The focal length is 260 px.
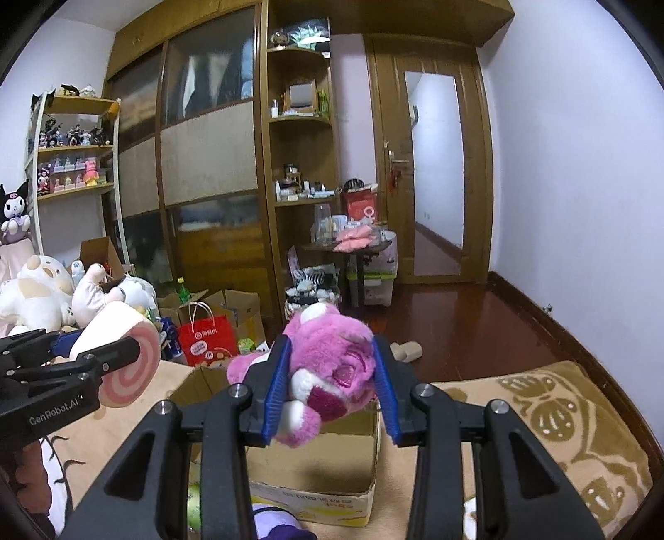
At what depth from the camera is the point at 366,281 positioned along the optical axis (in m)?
1.501

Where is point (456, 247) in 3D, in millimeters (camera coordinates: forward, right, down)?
(1830, 986, -221)

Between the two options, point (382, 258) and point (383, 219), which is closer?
point (382, 258)

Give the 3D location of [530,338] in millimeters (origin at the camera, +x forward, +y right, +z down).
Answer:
(1123, 1161, 361)

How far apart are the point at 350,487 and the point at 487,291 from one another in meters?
1.939

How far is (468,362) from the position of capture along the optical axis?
105.5cm

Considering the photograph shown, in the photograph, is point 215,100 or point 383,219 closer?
point 215,100

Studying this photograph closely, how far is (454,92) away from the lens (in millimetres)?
1400

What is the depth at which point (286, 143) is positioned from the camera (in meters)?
1.322

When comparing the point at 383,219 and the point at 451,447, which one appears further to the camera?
the point at 383,219

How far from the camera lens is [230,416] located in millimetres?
61

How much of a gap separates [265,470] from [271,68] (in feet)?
5.140

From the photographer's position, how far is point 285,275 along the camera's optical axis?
137.9 cm

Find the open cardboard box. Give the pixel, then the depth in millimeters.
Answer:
(316,470), 255 millimeters

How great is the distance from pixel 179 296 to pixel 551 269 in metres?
2.044

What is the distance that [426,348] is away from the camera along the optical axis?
119.8 centimetres

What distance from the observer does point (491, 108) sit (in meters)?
1.375

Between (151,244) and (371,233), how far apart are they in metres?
1.503
